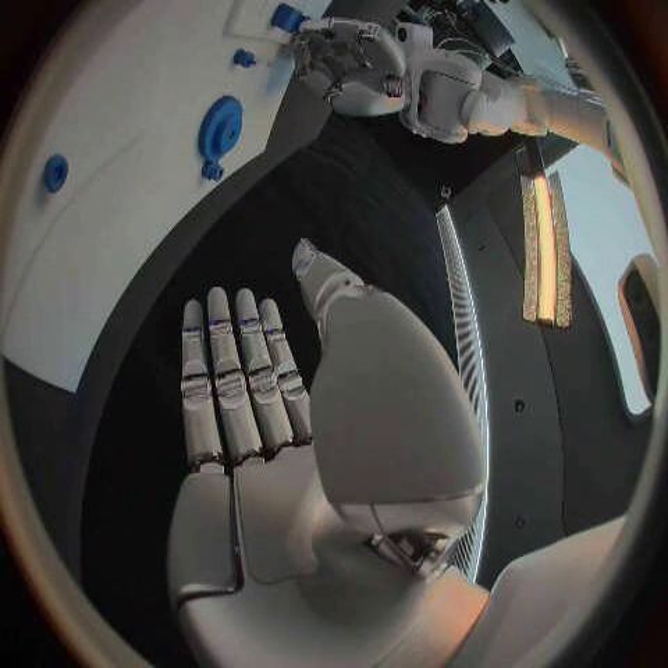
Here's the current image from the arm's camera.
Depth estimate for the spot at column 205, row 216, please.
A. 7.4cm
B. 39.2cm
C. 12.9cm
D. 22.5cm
D

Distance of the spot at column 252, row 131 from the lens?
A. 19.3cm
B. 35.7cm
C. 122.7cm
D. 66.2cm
A

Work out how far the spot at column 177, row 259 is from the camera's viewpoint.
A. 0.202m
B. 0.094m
A

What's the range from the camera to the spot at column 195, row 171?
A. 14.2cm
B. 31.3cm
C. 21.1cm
A

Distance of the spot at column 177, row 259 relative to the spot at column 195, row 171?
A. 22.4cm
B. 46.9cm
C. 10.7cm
C

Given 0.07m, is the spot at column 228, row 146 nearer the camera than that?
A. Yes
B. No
B

